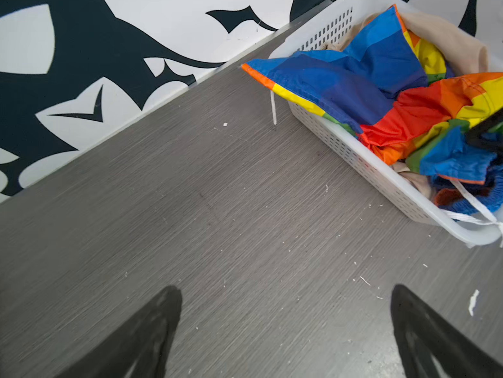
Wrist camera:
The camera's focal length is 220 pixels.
### Of the right or left border of the picture, which does the basket located at (353, 7) sit away from?
Left

### If the basket located at (353, 7) were knocked straight sideways toward the farther of the photo's left and right edges, which edge would it head for, left or right?
Left

